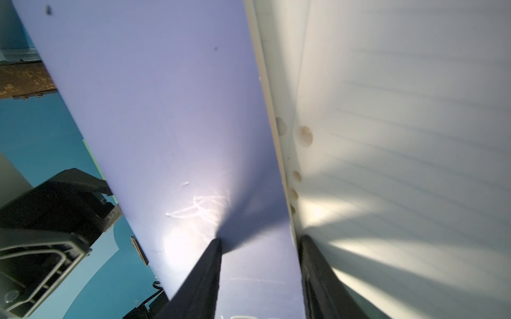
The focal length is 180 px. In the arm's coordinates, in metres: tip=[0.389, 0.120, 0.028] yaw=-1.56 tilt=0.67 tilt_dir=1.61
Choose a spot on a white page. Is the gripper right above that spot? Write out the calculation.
White page: at (414, 138)
Going straight down, the gripper lands at: (255, 255)
Offset right in the image ≈ 0.043 m
Offset up in the image ≈ 0.070 m
Image right, in the arm's axes = (cos(yaw), sin(yaw)) = (cos(-1.56), sin(-1.56)) = (0.011, -1.000)
Image up, in the arm's axes = (-sin(yaw), cos(yaw)) = (1.000, 0.011)
Move = offset right · image right + offset up · image up = 0.043 · (0.011, -1.000) + 0.070 · (1.000, 0.011) = (0.070, -0.042) m
New position = tip + move = (0.389, 0.120) + (0.070, -0.042) = (0.459, 0.078) m
Length of the move = √(0.070² + (-0.042)²) = 0.082 m
Lined up (within 0.02 m)? 0.082 ≥ 0.02, so no
